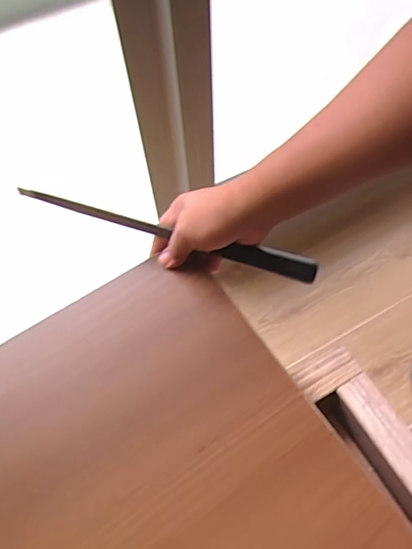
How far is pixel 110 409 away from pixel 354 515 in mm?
230

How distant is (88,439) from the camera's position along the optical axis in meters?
0.40

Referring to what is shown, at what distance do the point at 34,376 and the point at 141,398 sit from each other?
107 mm

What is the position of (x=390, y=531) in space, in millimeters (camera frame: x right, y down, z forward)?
(149, 208, 352)

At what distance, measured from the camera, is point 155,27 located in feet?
1.59

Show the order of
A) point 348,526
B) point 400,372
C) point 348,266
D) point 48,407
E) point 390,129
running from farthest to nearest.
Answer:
point 348,266, point 400,372, point 48,407, point 348,526, point 390,129

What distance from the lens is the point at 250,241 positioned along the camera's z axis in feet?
1.38

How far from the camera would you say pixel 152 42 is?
498 millimetres

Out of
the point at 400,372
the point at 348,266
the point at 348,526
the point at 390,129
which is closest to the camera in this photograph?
the point at 390,129

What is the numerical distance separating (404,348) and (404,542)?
535 mm

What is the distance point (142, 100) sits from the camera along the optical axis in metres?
0.57

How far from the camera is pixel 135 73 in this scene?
0.53 metres

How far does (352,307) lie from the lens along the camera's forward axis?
0.91 metres

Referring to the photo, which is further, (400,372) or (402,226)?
(402,226)

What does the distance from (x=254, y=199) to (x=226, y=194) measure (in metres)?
0.03

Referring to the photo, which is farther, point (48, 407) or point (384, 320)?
point (384, 320)

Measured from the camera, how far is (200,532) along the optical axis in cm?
36.8

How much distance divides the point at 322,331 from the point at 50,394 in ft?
1.98

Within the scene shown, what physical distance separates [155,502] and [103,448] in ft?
0.22

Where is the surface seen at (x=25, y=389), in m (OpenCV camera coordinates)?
(-0.173, 0.111, 0.418)

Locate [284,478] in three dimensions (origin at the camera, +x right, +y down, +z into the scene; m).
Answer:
(0.068, 0.178, 0.380)

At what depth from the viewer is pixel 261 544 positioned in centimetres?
36.3

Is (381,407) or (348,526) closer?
(348,526)
